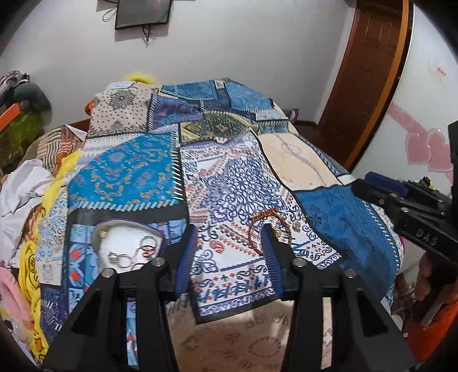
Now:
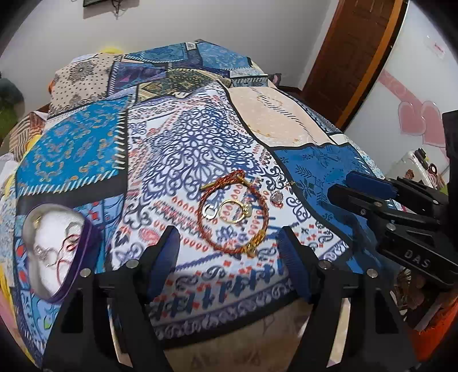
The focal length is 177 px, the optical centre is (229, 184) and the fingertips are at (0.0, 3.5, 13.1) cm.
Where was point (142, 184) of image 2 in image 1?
[208, 213]
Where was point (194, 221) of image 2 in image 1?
[245, 238]
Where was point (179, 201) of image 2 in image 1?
[235, 225]
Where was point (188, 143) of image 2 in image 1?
[239, 186]
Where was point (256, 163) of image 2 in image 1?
[283, 202]
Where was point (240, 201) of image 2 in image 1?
[274, 227]
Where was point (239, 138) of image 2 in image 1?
[271, 183]
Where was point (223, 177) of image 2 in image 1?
[263, 211]
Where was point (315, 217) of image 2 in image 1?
[320, 238]
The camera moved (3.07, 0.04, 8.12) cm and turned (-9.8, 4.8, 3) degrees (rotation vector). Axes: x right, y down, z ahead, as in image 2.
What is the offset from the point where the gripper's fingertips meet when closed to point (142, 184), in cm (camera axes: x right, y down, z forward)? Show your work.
Match in image 1: (208, 213)
Lens distortion: too large to triangulate
Estimated depth ≈ 13.5 cm
Right of the camera ≈ -7.3 cm
Down from the camera ≈ 0.0 cm
Offset = (right, down, depth) - fingertips = (-7.3, 0.0, 13.5) - (0.0, 3.5, 13.1) = (-7.3, -3.5, 0.4) cm
Between the fingers? no
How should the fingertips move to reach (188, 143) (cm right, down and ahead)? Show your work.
Match in image 1: (239, 186)
Lens distortion: too large to triangulate
Estimated depth ≈ 16.1 cm
Right of the camera ≈ -3.9 cm
Down from the camera ≈ -3.9 cm
Offset = (right, down, depth) - fingertips = (-3.9, -3.9, 16.1) - (0.0, 3.5, 13.1) = (-3.9, -7.4, 3.0) cm
Between the fingers? no
